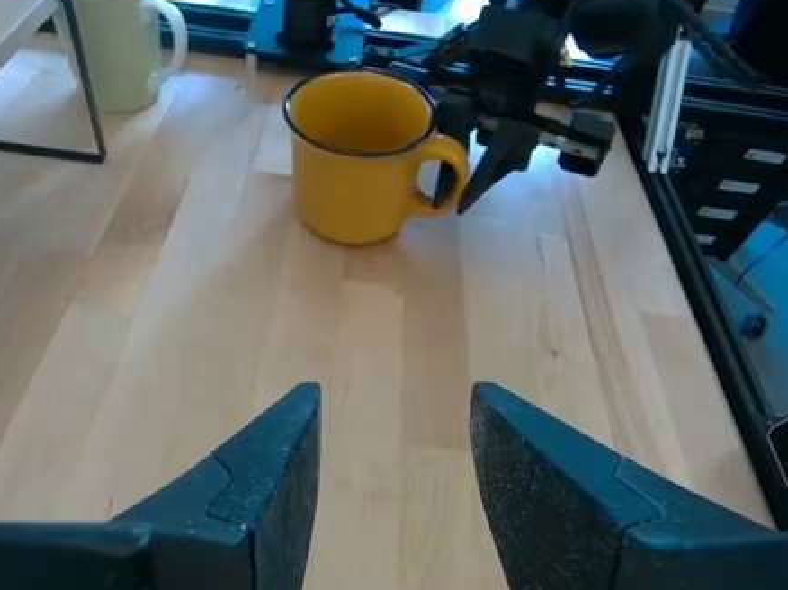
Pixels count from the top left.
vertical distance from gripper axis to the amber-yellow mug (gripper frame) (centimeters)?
3.8 cm up.
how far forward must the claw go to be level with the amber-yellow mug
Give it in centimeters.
40.5 cm.
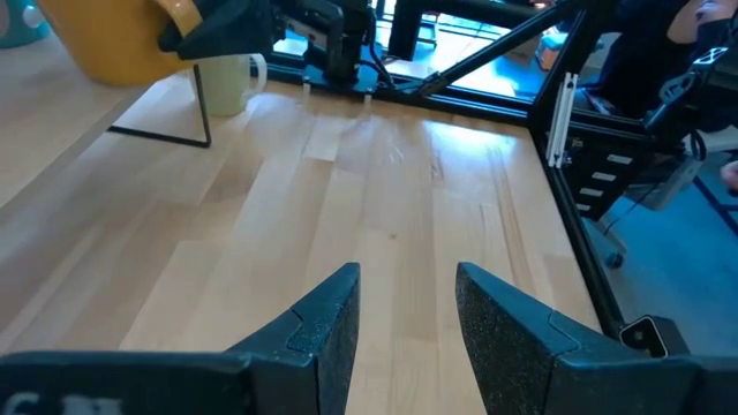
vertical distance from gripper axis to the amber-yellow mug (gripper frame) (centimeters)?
8.9 cm up.
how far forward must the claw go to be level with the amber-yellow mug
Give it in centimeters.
20.9 cm.
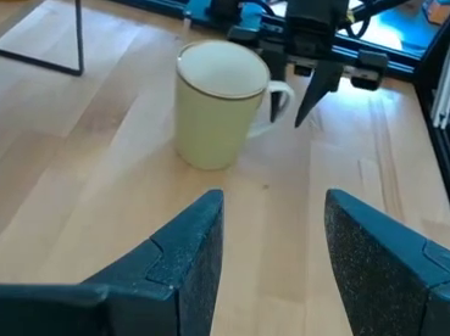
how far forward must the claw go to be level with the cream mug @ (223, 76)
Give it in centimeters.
27.9 cm.
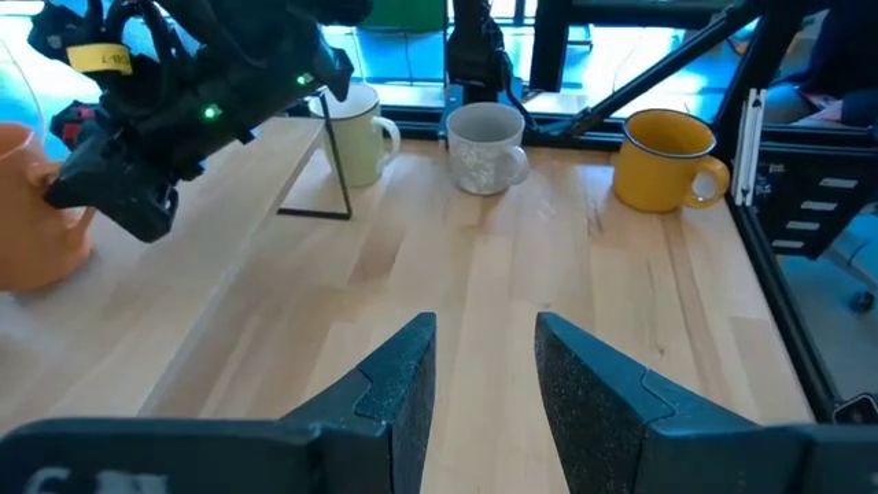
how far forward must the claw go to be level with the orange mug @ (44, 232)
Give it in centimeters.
20.2 cm.
